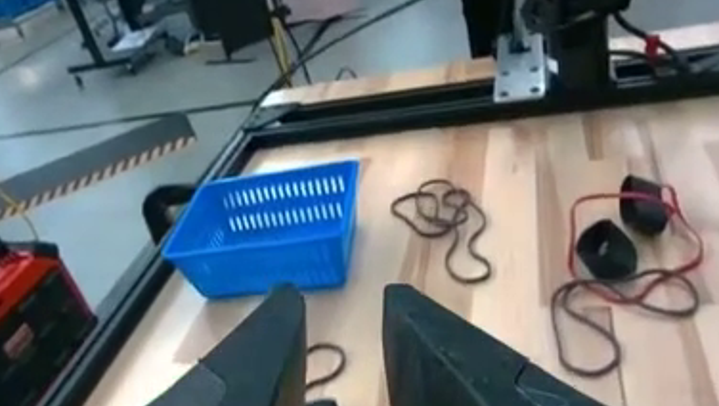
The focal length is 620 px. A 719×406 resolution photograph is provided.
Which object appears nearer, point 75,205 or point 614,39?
point 614,39

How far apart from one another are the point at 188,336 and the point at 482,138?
1.141 ft

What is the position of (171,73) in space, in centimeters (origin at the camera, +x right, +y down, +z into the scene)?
(-128.1, -87.6, 408.4)

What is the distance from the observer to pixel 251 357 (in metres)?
0.07

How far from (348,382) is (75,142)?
11.372ft

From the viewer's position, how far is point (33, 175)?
3.16 m

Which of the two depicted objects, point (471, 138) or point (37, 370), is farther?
point (37, 370)

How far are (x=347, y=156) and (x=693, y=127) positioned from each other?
0.32m

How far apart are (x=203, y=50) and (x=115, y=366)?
13.548ft

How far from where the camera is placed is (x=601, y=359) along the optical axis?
0.38 m

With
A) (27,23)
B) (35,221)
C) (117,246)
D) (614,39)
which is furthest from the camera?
(27,23)

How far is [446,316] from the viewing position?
0.09 m

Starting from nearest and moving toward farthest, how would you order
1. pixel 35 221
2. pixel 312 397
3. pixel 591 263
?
1. pixel 312 397
2. pixel 591 263
3. pixel 35 221

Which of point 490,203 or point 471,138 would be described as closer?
point 490,203

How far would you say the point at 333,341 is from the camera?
44.0 cm

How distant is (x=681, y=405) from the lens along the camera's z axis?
347 mm

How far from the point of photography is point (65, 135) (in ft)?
11.70

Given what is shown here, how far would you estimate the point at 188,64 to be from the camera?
4.15 metres

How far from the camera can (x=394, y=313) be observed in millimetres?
95

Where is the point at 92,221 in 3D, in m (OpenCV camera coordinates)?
(-1.158, 0.079, 2.574)

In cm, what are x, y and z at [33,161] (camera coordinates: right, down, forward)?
(-185.0, -23.3, 332.1)

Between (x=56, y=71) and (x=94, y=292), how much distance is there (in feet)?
11.07

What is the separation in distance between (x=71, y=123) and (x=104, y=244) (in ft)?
5.54
